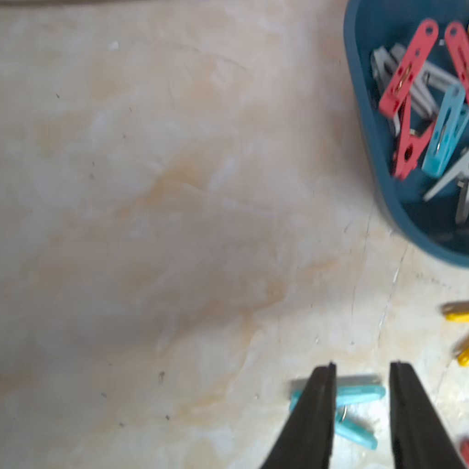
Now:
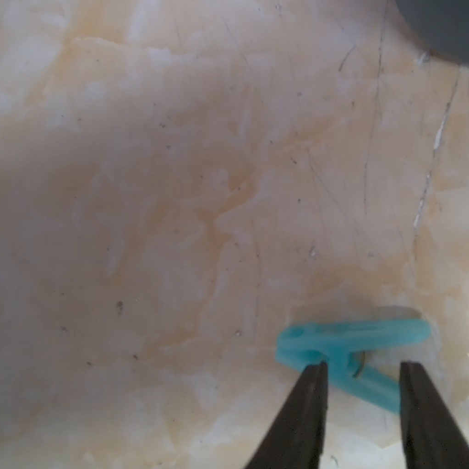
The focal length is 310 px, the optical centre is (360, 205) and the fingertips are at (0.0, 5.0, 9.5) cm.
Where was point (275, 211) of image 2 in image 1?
[294, 311]
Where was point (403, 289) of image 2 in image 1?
[370, 366]
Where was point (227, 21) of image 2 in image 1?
[280, 191]
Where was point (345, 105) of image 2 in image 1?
[346, 251]
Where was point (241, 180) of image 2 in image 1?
[274, 289]
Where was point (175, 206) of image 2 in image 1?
[223, 302]
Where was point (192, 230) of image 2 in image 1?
[233, 320]
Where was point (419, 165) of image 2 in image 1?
[384, 290]
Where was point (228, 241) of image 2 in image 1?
[259, 329]
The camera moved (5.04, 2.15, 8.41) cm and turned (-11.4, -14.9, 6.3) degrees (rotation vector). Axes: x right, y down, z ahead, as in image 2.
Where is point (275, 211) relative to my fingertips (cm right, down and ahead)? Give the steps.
Same point in image 1: (294, 311)
Lens distortion: small
Corrected for the turn = (294, 311) rotated by (11.4, 14.9, -6.3) degrees = (385, 246)
Disparity in x = 385 - 275 = 110 px
Pixels from centre = 385 - 360 = 25 px
Depth = (focal length * move right - pixels from centre * move ahead) / disparity = (310 * 5.04 - 25 * 8.41) / 110 = (1562.4 - 210.25) / 110 = 1352.15 / 110 = 12.3 cm
Right of the camera = (x - centre x) * depth / focal length = (275 - 360) * 12.3 / 310 = -3.4 cm
Down from the camera = (y - centre y) * depth / focal length = (211 - 205) * 12.3 / 310 = 0.2 cm
From the fingertips = (right, down, depth) - fingertips = (-3.4, 0.2, 12.3) - (0.0, 5.0, 9.5) = (-3.4, -4.8, 2.8) cm
Is that point where the fingertips would close? no
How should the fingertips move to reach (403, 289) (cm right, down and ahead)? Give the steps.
Same point in image 1: (370, 366)
Lens distortion: small
Corrected for the turn = (370, 366) rotated by (11.4, 14.9, -6.3) degrees = (463, 293)
Disparity in x = 463 - 403 = 60 px
Pixels from centre = 463 - 360 = 103 px
Depth = (focal length * move right - pixels from centre * move ahead) / disparity = (310 * 5.04 - 103 * 8.41) / 60 = (1562.4 - 866.23) / 60 = 696.17 / 60 = 11.6 cm
Right of the camera ~ 1.6 cm
Down from the camera ~ 2.9 cm
From the fingertips = (right, down, depth) - fingertips = (1.6, 2.9, 11.6) - (0.0, 5.0, 9.5) = (1.6, -2.1, 2.1) cm
Is that point where the fingertips would close? no
